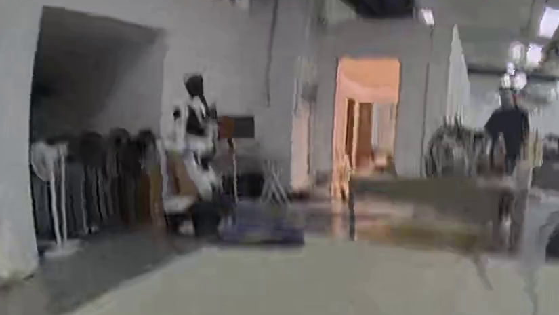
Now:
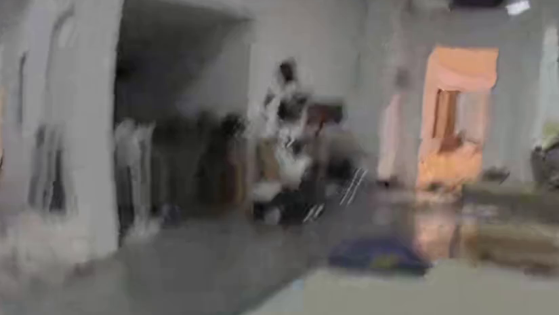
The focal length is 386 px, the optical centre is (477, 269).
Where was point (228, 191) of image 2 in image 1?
[142, 205]
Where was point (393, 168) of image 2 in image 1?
[305, 180]
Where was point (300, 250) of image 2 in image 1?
hidden
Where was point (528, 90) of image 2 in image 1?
[435, 98]
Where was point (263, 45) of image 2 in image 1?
[175, 61]
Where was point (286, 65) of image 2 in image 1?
[193, 79]
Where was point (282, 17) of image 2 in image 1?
[194, 33]
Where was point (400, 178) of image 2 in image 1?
[313, 190]
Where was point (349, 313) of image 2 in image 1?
[221, 277]
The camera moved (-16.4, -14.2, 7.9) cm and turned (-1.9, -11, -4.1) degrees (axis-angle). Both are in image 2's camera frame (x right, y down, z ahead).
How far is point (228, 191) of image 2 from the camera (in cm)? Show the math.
Match in image 1: (142, 205)
Lens distortion: too large to triangulate
Depth: about 396.6 cm
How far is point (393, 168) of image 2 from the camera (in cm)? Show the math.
Match in image 1: (305, 180)
Lens distortion: too large to triangulate
Depth: about 644.6 cm
